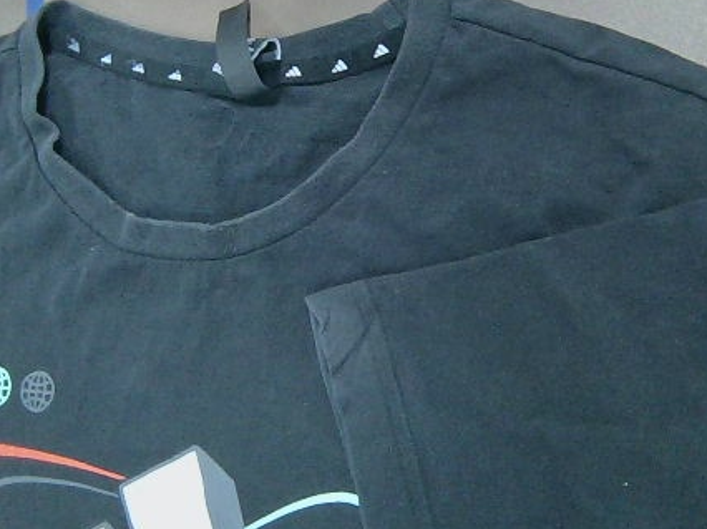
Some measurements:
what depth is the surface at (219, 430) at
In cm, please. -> Close to 31.0 cm.
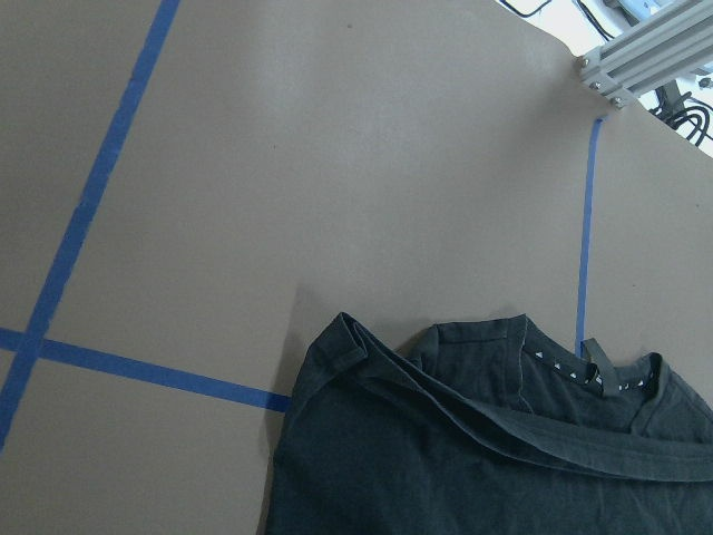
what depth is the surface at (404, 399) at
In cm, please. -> Close to 34.1 cm.
